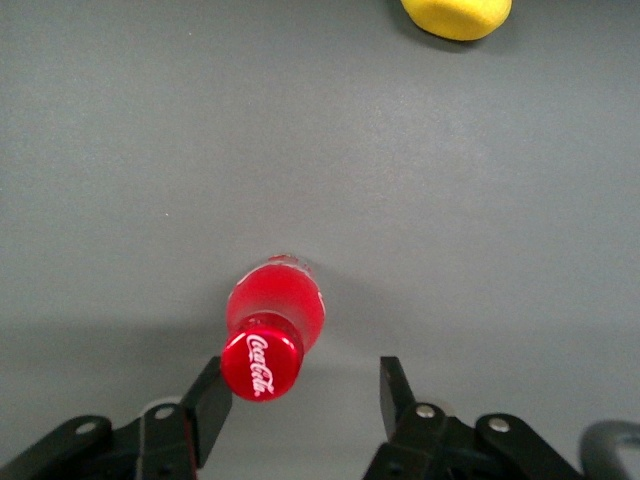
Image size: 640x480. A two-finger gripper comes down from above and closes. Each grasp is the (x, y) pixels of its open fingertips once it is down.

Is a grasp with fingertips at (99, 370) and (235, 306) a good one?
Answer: No

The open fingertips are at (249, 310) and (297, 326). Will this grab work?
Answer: No

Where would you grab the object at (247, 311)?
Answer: [[215, 300], [331, 336]]

